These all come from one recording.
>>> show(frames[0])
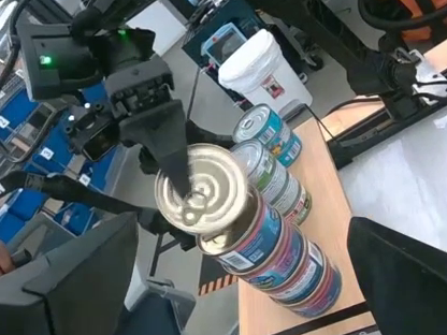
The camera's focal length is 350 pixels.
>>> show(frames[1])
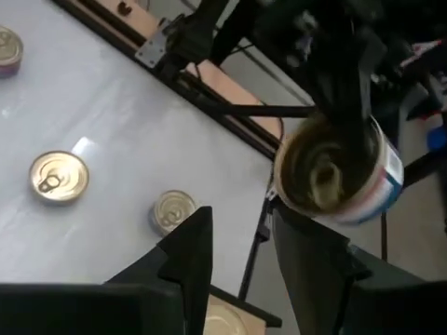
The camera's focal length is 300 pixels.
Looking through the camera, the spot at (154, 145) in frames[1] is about 633 millimeters away.
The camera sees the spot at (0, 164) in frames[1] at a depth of 459 millimeters.
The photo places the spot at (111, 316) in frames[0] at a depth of 85 millimeters.
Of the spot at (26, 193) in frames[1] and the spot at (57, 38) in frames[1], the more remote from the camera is the spot at (57, 38) in frames[1].
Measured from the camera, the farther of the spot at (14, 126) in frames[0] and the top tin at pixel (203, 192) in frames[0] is the spot at (14, 126) in frames[0].
